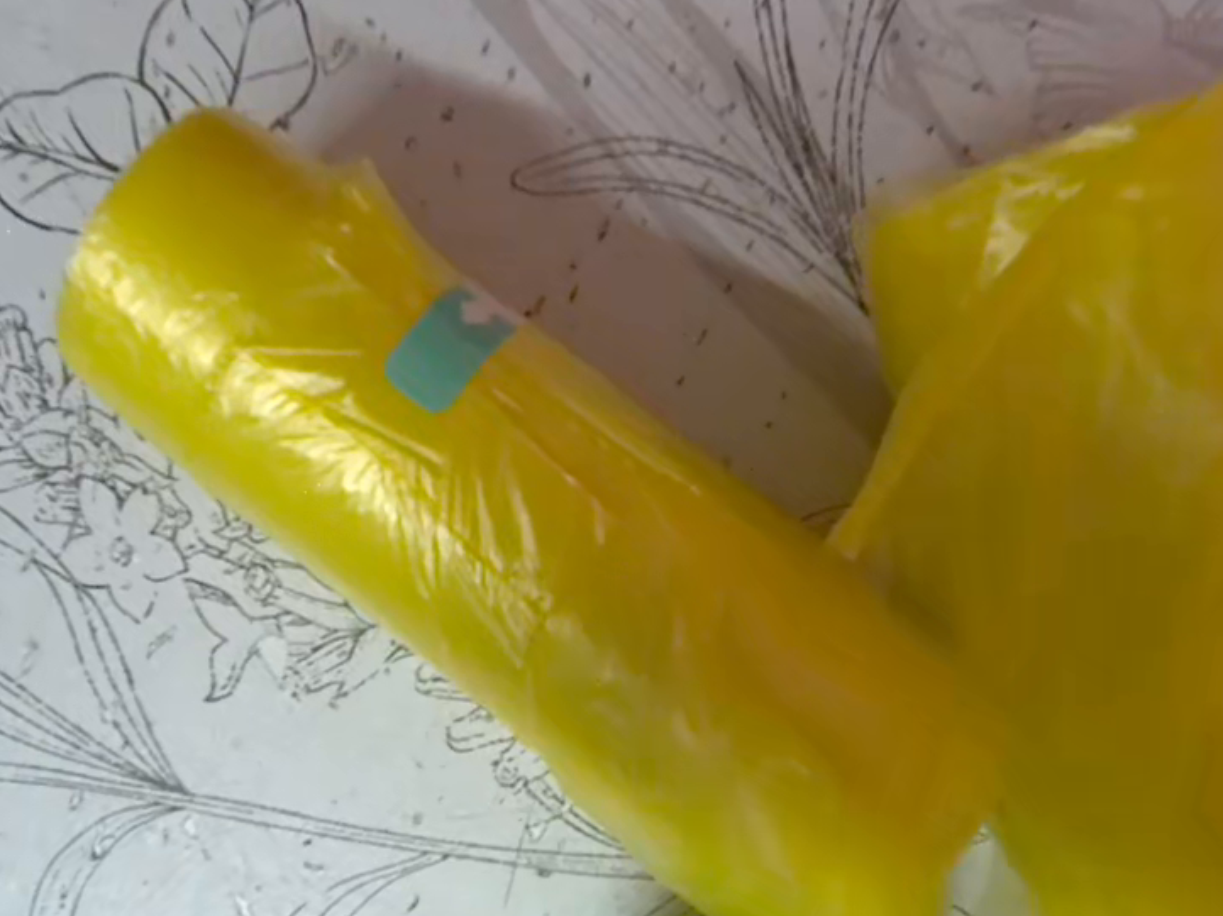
The way the teal label seen at (442, 353) must go, vertically in the frame, to land at the outermost yellow roll seen at (747, 720) is down.
In the image, the teal label seen at (442, 353) is, relative to the outermost yellow roll seen at (747, 720), on the left.
